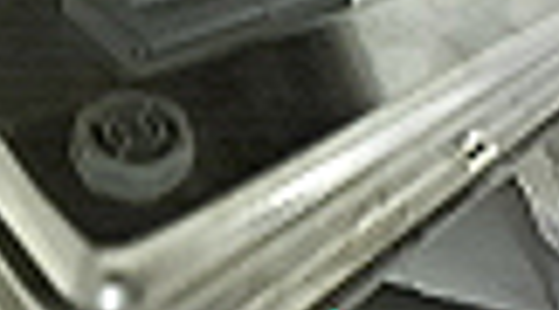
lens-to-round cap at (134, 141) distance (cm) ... 26.5
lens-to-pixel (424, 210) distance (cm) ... 36.2
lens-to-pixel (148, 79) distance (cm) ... 32.2
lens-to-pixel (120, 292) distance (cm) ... 23.3
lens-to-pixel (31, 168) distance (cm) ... 25.9
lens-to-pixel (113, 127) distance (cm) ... 26.6
